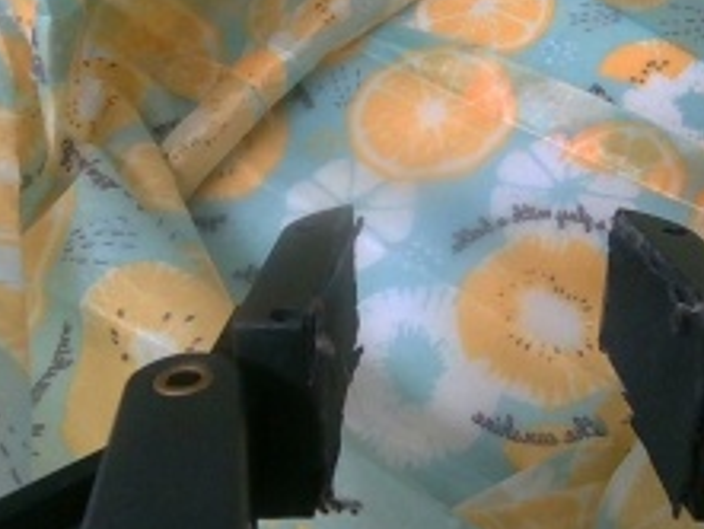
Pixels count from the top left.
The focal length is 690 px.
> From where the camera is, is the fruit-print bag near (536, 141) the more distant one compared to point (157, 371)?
yes
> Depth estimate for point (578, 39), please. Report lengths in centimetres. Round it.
22
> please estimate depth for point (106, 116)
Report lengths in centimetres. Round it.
21
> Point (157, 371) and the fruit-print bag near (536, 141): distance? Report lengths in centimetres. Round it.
16
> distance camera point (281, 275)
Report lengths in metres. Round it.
0.09
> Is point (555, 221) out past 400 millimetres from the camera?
no
